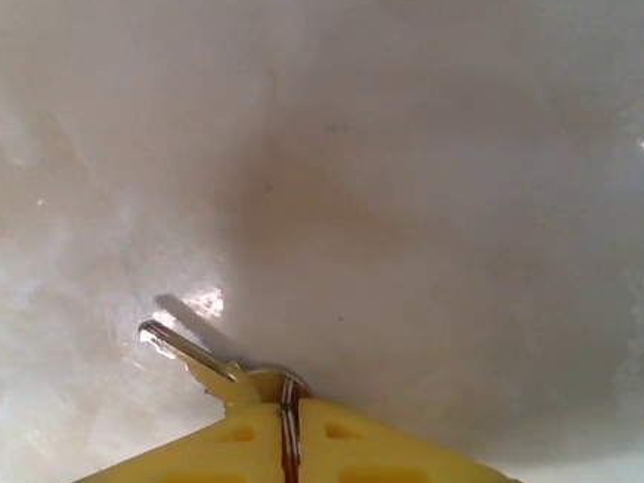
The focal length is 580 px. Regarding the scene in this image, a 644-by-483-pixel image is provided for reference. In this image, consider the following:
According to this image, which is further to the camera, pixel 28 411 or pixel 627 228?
pixel 28 411

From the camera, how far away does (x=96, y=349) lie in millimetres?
92

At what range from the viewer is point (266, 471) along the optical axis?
7.0 centimetres

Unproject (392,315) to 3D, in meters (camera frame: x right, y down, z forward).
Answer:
(0.009, 0.010, 0.081)

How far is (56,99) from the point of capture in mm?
73

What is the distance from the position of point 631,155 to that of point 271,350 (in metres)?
0.054

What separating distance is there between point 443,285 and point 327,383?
0.079 ft

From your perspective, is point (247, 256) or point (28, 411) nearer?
point (247, 256)

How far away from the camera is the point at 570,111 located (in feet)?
0.215

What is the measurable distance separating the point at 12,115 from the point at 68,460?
0.065 metres

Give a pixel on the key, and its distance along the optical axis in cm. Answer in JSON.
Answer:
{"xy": [188, 353], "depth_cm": 8.9}

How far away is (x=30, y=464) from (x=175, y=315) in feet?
0.164

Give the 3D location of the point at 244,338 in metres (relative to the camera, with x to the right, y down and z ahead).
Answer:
(-0.012, 0.014, 0.087)

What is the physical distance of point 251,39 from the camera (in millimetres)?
66

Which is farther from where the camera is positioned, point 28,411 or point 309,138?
point 28,411

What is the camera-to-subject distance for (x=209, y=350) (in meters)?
0.089

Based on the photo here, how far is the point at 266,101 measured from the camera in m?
0.070

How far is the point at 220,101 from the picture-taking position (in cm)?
7.0
